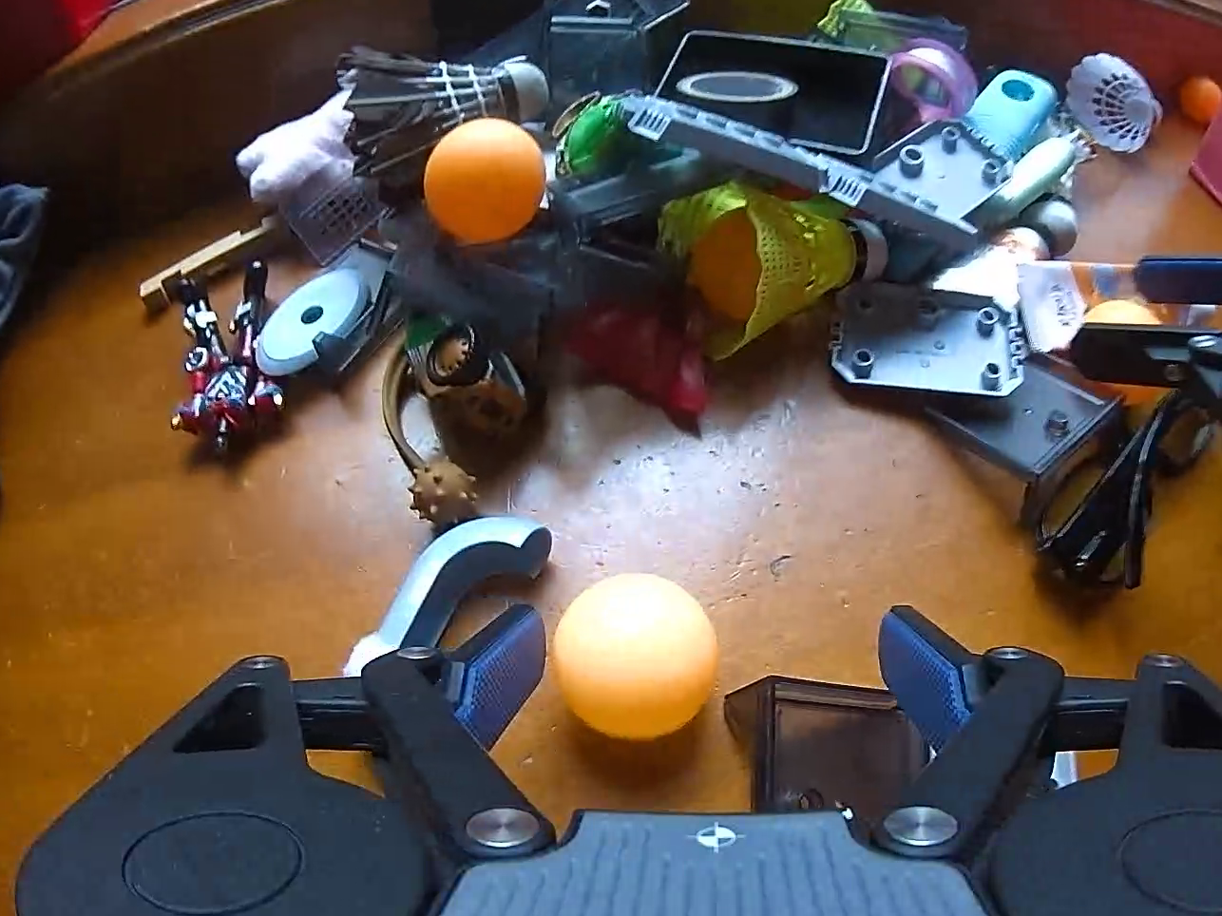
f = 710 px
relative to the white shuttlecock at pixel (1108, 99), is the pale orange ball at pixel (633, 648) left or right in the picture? left
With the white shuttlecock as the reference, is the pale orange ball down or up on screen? down
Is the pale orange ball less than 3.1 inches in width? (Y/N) Y
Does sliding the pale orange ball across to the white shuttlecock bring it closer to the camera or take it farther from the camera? farther
